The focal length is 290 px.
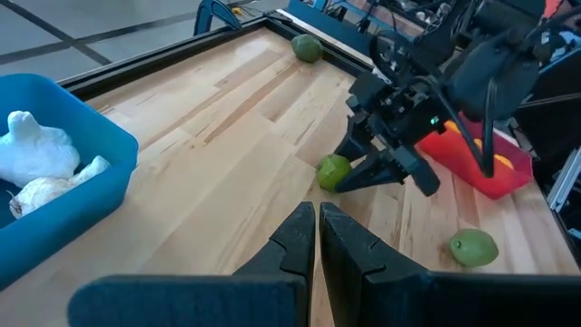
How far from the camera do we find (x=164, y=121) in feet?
1.187

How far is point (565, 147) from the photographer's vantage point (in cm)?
62.1

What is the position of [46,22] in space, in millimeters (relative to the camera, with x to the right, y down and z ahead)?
(-1549, -906, 1836)

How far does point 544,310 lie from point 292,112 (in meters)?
0.462

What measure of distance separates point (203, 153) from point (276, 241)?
0.972 ft

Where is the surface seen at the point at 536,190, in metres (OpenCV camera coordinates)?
(0.523, 0.052, 0.624)

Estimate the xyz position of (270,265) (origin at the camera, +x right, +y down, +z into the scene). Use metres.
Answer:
(-0.005, 0.021, 0.061)

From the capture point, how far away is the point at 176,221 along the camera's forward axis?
0.908 ft

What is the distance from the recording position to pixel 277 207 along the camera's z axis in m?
0.333

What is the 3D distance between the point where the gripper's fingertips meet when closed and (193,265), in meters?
0.186

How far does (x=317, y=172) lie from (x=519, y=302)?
0.360m

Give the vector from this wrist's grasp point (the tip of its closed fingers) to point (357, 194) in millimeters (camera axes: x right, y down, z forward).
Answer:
(78, 20, 290)

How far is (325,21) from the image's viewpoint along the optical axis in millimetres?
1561

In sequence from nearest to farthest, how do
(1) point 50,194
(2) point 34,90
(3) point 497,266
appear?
(1) point 50,194, (2) point 34,90, (3) point 497,266

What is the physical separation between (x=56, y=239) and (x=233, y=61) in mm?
405

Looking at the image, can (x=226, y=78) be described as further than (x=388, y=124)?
Yes

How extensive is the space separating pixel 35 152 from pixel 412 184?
1.514 ft

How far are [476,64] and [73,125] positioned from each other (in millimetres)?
354

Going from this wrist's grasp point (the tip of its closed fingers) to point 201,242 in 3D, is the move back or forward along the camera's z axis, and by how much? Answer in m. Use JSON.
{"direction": "forward", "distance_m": 0.162}

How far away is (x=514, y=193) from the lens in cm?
57.6

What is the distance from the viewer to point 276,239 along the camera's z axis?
0.074 m

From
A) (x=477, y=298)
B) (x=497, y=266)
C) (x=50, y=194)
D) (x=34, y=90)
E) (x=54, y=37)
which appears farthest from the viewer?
(x=54, y=37)

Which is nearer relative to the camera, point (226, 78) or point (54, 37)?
point (226, 78)

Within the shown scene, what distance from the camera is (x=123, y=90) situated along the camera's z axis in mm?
373

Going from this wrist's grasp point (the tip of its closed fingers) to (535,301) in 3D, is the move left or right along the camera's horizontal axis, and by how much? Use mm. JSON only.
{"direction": "right", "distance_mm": 20}

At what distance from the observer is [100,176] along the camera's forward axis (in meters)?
0.212

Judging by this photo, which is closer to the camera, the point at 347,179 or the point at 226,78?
the point at 347,179
